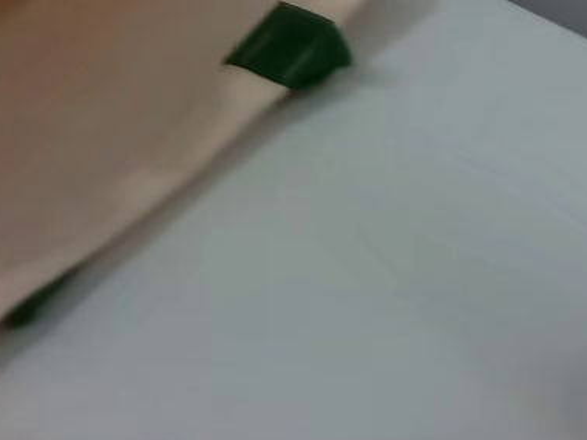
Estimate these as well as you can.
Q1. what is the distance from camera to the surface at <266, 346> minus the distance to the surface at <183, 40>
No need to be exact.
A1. -4 inches

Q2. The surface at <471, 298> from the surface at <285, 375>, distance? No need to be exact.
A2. 3 inches

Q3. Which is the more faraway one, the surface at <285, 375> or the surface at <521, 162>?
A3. The surface at <521, 162>

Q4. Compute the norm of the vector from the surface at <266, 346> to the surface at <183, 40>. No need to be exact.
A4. 6 inches

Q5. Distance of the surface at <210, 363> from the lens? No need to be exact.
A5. 12 inches

